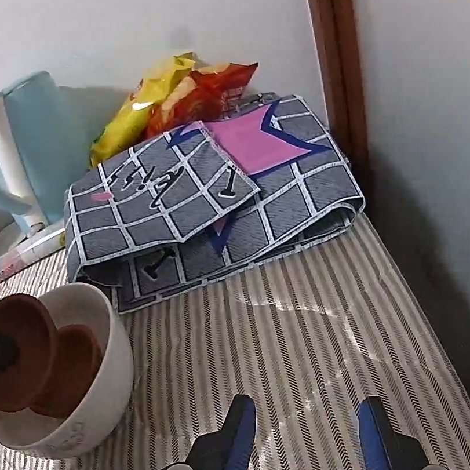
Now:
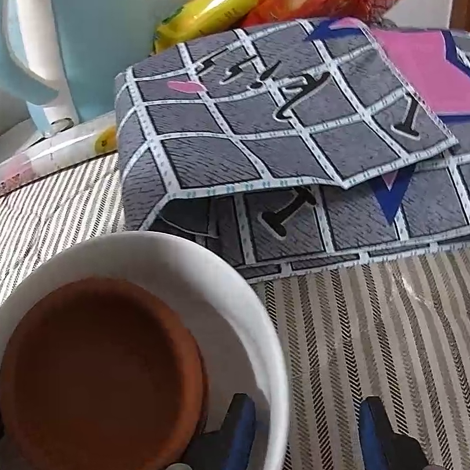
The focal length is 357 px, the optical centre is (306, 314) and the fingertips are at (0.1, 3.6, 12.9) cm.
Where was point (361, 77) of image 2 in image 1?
[202, 164]
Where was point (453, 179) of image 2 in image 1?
[260, 216]
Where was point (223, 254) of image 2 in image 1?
[124, 295]
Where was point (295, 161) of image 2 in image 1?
[153, 232]
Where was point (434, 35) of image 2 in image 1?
[259, 111]
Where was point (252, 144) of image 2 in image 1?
[132, 227]
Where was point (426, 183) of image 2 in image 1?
[243, 224]
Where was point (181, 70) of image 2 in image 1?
[100, 185]
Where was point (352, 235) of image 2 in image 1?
[197, 269]
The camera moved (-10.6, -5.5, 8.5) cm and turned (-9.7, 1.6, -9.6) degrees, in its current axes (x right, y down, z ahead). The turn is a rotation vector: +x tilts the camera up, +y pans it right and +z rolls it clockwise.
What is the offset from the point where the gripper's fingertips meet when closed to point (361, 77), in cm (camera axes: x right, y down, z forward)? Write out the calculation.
In image 1: (202, 164)
Lens distortion: too large to triangulate
Depth by eye ≈ 17.7 cm
Right of the camera ≈ 3.2 cm
Down from the camera ≈ -14.1 cm
Offset = (right, down, depth) - fingertips = (3.2, -14.1, 17.7) - (0.1, 3.6, 12.9) = (3.1, -17.7, 4.8) cm
Between the fingers? no
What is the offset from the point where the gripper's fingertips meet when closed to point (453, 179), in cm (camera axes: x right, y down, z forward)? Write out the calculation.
In image 1: (260, 216)
Lens distortion: too large to triangulate
Depth by eye ≈ 17.2 cm
Right of the camera ≈ 7.9 cm
Down from the camera ≈ -7.3 cm
Offset = (right, down, depth) - fingertips = (7.9, -7.3, 17.2) - (0.1, 3.6, 12.9) = (7.8, -10.9, 4.3) cm
Between the fingers? no
